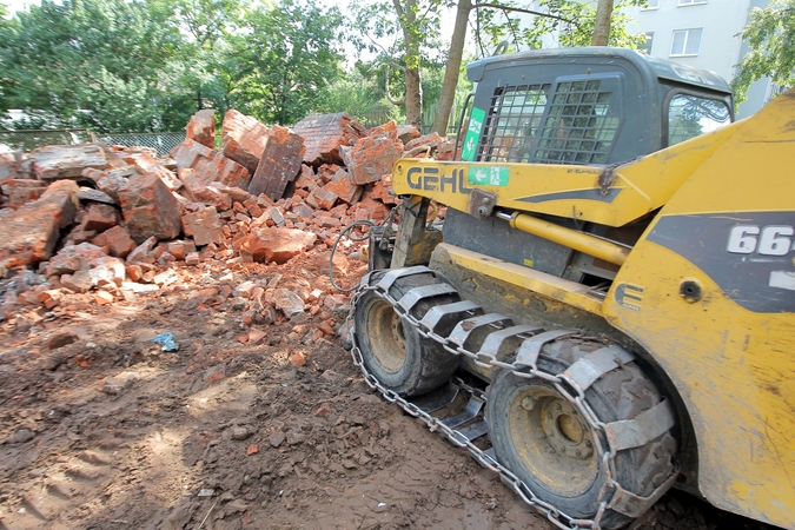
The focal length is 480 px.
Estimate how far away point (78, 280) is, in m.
5.47
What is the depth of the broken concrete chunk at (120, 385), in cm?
375.0
